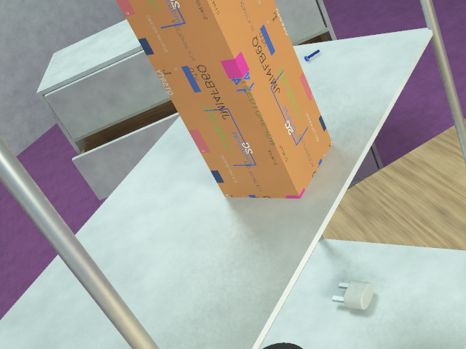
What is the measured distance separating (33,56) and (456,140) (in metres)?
3.262

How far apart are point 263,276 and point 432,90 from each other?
2.240m

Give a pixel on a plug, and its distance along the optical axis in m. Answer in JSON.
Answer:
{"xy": [355, 294], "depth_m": 0.773}

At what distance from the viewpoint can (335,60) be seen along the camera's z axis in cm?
63.3

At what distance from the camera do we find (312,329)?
0.788m

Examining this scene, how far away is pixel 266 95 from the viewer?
0.443 meters

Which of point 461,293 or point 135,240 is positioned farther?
point 461,293

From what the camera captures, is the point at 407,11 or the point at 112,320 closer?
the point at 112,320

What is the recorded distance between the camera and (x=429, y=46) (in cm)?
278.0

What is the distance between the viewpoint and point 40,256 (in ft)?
9.020

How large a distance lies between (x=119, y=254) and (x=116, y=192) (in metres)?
0.100

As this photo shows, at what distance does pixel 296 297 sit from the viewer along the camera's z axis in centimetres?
84.3

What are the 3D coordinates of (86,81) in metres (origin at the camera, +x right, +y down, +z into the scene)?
(-0.397, -0.251, 1.721)

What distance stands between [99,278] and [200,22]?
7.60 inches

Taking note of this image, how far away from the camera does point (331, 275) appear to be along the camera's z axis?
0.847m

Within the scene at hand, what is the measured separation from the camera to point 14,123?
3743 millimetres

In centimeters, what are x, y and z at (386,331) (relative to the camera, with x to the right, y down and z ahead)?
(17.9, 18.2, 74.0)

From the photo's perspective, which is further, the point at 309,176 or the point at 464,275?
the point at 464,275
